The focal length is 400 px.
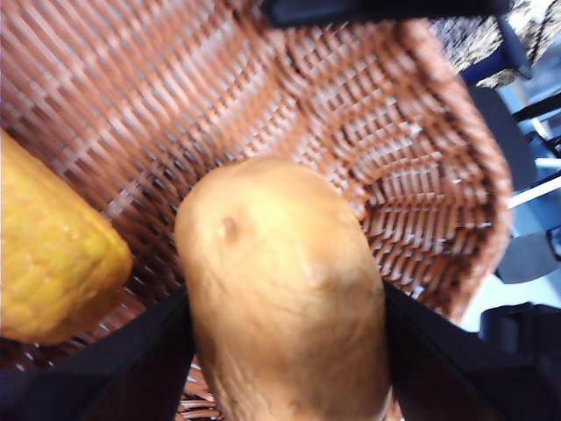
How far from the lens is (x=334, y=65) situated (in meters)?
0.204

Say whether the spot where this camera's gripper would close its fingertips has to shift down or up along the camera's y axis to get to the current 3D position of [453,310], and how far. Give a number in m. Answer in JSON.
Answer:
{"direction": "down", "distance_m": 0.022}

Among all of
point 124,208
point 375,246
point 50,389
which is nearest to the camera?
point 50,389

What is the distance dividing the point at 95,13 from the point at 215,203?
11.5 centimetres

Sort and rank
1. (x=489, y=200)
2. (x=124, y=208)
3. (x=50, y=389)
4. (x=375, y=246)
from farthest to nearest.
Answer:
1. (x=375, y=246)
2. (x=489, y=200)
3. (x=124, y=208)
4. (x=50, y=389)

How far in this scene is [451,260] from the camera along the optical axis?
211 mm

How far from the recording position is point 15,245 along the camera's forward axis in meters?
0.112

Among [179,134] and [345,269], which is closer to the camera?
[345,269]

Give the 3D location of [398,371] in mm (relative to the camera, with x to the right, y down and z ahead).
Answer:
(31, 44, 110)

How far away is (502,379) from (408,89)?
6.25 inches

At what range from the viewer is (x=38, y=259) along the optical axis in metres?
0.116

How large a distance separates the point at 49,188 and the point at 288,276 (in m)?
0.082

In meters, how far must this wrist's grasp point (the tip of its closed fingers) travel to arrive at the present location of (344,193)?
0.108

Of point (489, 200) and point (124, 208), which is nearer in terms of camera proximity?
point (124, 208)

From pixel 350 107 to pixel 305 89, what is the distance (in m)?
0.026

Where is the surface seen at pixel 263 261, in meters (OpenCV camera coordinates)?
(-0.005, 0.012, 0.092)

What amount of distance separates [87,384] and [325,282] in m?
0.050

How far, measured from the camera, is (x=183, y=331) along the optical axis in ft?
0.363

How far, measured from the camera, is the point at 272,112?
0.705 feet

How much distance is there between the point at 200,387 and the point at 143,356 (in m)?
0.102

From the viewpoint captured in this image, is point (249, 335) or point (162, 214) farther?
point (162, 214)

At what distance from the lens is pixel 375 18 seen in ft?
0.558

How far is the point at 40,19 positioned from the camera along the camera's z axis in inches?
5.98

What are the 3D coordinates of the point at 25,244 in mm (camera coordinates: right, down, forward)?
(-74, 9, 114)

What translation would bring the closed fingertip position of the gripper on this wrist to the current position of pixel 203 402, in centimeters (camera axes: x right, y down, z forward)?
(-3.7, 5.9, 4.7)

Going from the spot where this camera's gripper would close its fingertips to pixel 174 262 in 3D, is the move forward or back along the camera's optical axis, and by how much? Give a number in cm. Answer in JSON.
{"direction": "forward", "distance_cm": 5.8}

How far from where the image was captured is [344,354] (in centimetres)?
9.5
